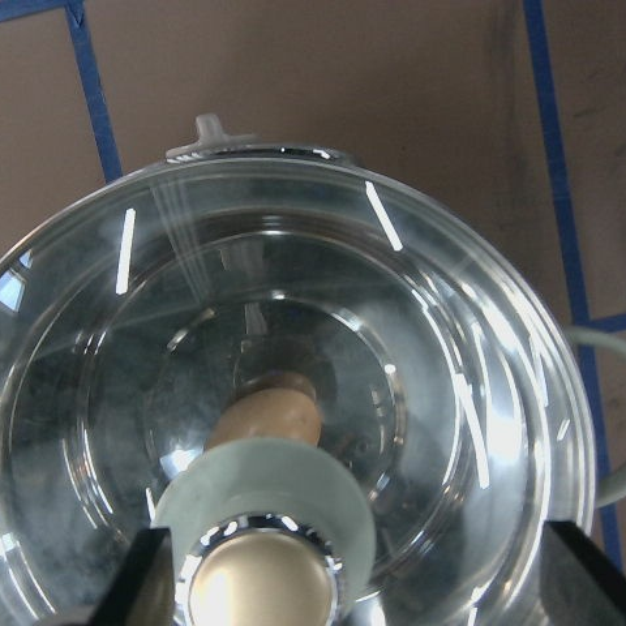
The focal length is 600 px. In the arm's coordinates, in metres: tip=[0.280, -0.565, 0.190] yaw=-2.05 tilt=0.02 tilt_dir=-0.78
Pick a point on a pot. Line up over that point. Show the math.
Pot: at (71, 450)
Going straight down, the gripper lands at: (351, 527)
Offset right in the picture ≈ -0.109 m
Offset up in the picture ≈ -0.003 m
Picture right, in the arm's axes = (cos(yaw), sin(yaw)) = (cos(-2.05), sin(-2.05)) = (-0.461, -0.887)
Picture up, in the arm's axes = (-sin(yaw), cos(yaw)) = (0.887, -0.461)
Move = offset right · picture right + offset up · picture up = -0.109 · (-0.461, -0.887) + (-0.003) · (0.887, -0.461) = (0.048, 0.098) m
New position = tip + move = (0.280, -0.565) + (0.048, 0.098) = (0.328, -0.467) m
Length of the move = √(0.048² + 0.098²) = 0.109 m
Lined up before moving (within 0.02 m)? 0.109 ≥ 0.02, so no
